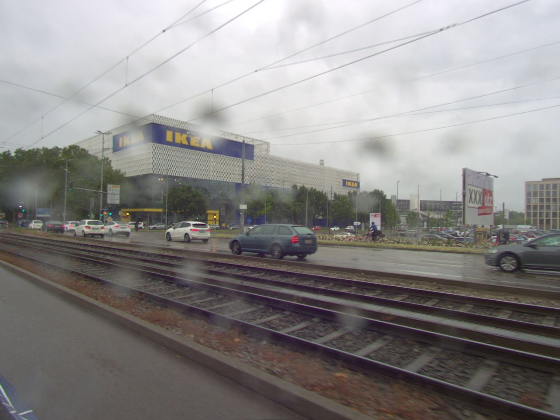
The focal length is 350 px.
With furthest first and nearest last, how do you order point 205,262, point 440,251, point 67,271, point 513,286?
point 440,251 > point 205,262 > point 67,271 > point 513,286

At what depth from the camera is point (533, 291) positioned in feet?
37.8

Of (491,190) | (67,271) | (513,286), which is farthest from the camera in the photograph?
(491,190)

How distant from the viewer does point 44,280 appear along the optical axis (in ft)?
29.6

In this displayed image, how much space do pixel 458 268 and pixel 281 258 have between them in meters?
6.92

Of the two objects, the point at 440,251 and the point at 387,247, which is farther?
the point at 387,247

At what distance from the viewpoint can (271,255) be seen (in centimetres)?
1432

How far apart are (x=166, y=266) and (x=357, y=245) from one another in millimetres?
17694

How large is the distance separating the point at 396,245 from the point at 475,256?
29.9ft

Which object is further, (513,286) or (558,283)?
(513,286)

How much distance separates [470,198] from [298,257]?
19796mm

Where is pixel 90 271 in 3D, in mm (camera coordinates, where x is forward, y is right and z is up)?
(12454, -6810, -2169)

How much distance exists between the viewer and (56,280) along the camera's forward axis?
1004 centimetres

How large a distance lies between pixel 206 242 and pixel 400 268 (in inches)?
627

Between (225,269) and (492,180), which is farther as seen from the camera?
(492,180)

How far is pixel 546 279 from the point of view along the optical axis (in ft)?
36.8

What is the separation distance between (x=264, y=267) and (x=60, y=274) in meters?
6.69

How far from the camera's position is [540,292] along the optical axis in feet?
37.3

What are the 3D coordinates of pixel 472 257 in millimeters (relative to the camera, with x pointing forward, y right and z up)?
(21495, 11718, -2834)

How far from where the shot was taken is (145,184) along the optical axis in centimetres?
4687

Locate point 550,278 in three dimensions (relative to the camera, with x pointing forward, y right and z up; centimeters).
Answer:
(1130, 862, -211)

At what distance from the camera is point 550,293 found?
11.1m

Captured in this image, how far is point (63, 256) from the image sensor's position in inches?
691
